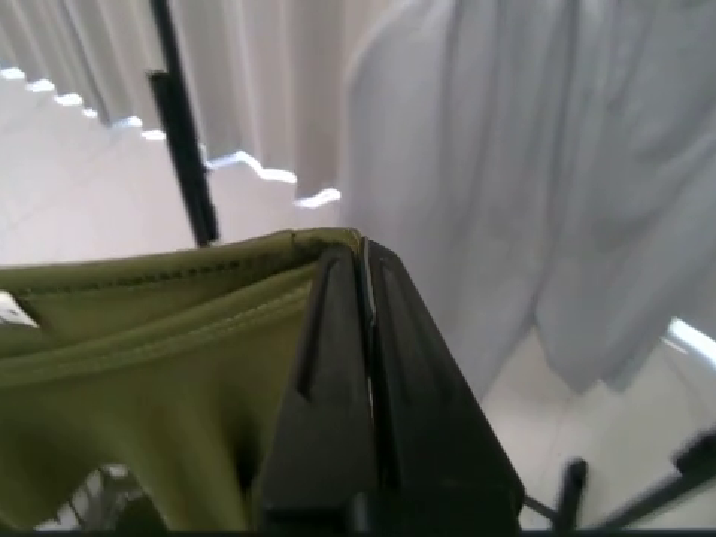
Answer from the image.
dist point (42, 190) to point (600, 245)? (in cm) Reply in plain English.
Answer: The actual distance between point (42, 190) and point (600, 245) is close to 169.6 centimeters.
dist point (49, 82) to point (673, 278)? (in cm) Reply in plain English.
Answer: The actual distance between point (49, 82) and point (673, 278) is close to 226.7 centimeters.
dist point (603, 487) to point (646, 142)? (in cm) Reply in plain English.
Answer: The actual distance between point (603, 487) and point (646, 142) is close to 84.8 centimeters.
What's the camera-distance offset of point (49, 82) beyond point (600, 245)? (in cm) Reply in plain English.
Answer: The distance from the camera to point (49, 82) exceeds that to point (600, 245) by 144.2 centimeters.
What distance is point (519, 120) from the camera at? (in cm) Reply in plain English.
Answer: The estimated depth of point (519, 120) from the camera is 32.3 centimeters.
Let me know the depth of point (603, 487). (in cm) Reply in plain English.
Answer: Relative to the camera, point (603, 487) sits at a depth of 99.3 centimeters.
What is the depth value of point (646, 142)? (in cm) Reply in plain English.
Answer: Point (646, 142) sits 38.8 centimeters from the camera.
